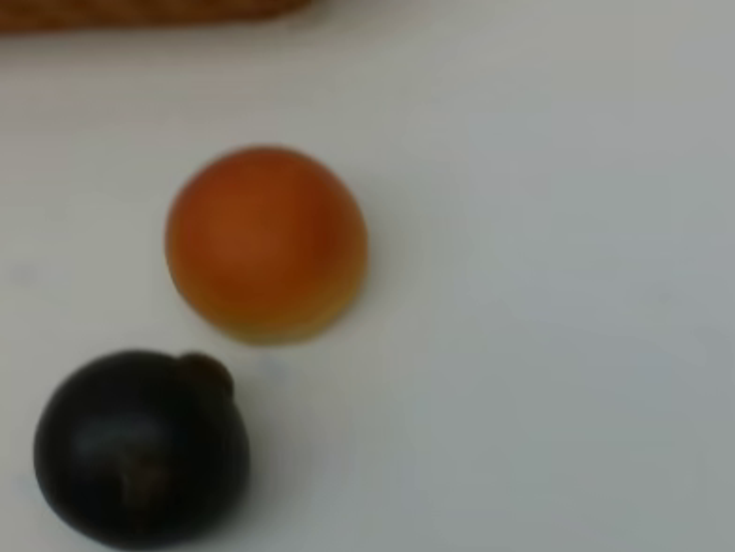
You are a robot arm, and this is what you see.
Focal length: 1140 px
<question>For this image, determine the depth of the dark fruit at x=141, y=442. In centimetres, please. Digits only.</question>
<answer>32.5</answer>
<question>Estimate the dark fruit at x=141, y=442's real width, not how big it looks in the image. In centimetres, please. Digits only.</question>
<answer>6.1</answer>
